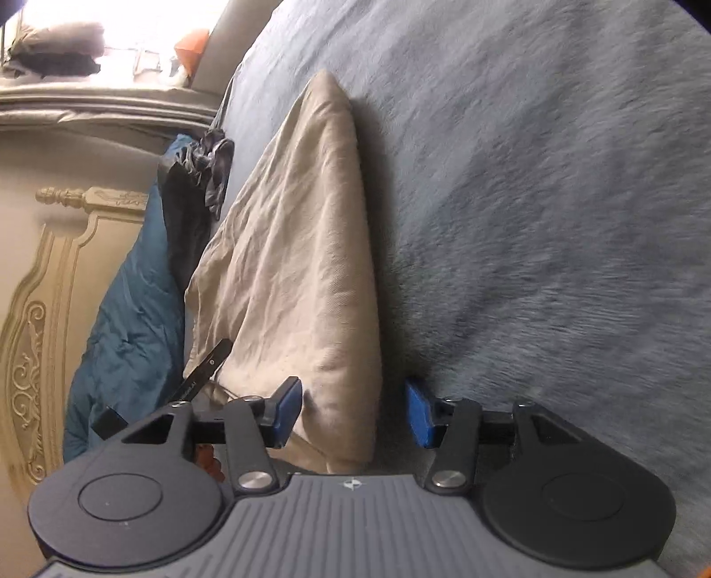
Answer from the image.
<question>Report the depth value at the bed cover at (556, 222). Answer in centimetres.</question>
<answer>~10.5 centimetres.</answer>
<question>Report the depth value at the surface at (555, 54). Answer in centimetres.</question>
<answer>~9.6 centimetres.</answer>
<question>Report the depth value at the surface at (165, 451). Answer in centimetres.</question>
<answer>~6.0 centimetres.</answer>
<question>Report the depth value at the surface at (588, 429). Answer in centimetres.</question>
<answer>~8.9 centimetres.</answer>
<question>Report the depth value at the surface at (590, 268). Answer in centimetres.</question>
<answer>~9.4 centimetres.</answer>
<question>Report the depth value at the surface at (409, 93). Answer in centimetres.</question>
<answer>~17.6 centimetres.</answer>
